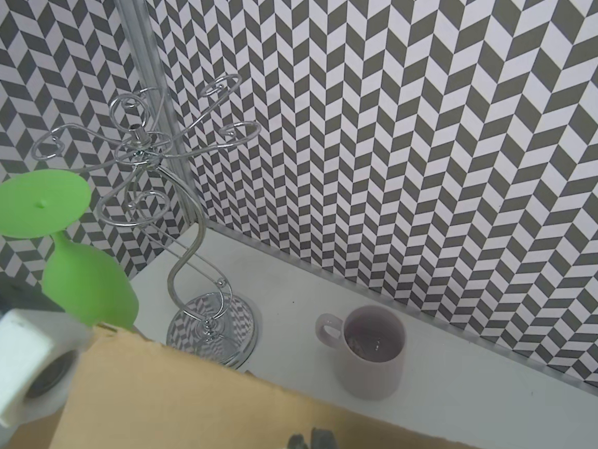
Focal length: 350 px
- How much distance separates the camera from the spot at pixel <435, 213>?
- I'd estimate 485 millimetres.
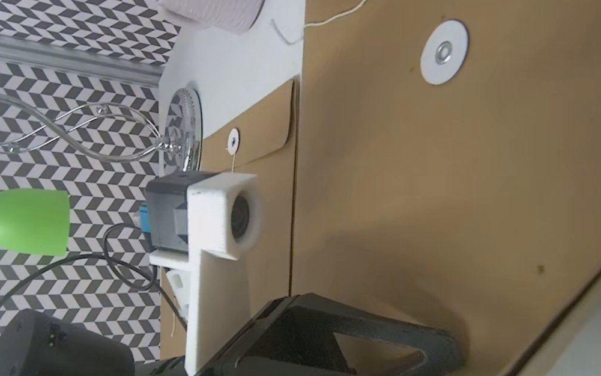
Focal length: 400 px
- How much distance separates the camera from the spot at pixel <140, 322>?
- I'd estimate 737 millimetres.
